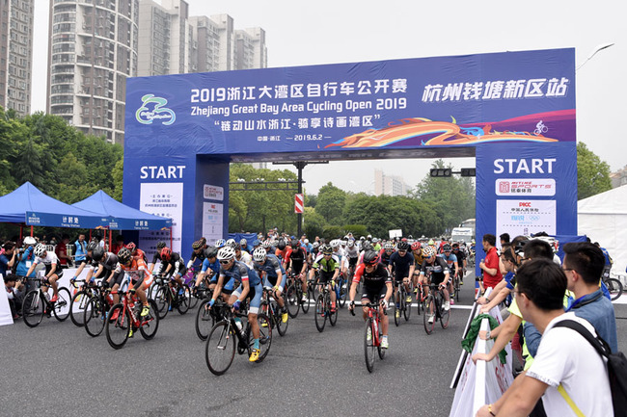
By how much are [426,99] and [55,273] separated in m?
12.7

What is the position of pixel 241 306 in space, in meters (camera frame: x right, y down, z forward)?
(-1.16, 1.59, 8.10)

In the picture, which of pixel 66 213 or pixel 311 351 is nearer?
pixel 311 351

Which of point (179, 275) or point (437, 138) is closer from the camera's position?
point (179, 275)

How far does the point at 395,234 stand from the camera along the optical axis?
51.5 meters

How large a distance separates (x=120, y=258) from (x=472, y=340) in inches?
272

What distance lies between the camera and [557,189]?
52.3 ft

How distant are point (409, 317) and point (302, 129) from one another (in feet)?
29.0

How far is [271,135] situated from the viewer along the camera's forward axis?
61.3 ft

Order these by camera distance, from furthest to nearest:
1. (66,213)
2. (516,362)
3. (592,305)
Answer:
(66,213) → (516,362) → (592,305)

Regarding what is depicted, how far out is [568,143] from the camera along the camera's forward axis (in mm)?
16031

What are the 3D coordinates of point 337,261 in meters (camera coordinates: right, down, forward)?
(0.58, 1.31, 12.37)

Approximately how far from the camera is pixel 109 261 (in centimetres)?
1027

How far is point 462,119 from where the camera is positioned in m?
17.0

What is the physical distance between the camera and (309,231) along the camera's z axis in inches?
1657

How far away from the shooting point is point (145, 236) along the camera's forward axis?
2008 centimetres

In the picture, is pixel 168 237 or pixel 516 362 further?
pixel 168 237

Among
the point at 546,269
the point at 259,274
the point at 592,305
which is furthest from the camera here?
the point at 259,274

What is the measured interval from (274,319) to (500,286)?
458 centimetres

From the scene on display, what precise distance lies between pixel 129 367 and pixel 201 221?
41.9 feet

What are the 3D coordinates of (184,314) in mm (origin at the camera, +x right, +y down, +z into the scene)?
(-3304, 2723, 12836)

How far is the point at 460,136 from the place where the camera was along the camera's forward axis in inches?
667

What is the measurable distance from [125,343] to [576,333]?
8477mm
